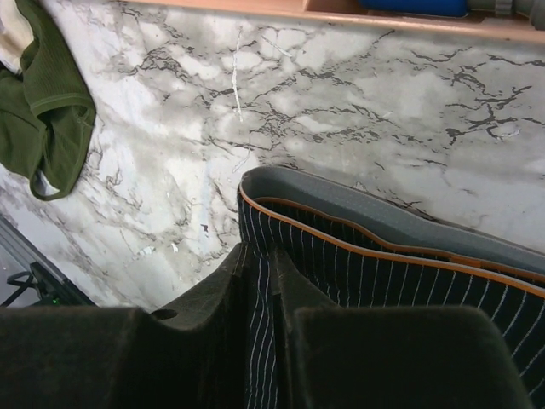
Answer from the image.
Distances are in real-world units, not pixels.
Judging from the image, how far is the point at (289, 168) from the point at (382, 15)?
7.6 centimeters

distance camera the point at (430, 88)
11.5 centimeters

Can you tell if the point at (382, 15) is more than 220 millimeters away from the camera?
no

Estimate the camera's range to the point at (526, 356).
11.2 centimeters

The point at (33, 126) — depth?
32.0 centimeters

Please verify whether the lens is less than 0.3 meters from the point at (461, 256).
yes

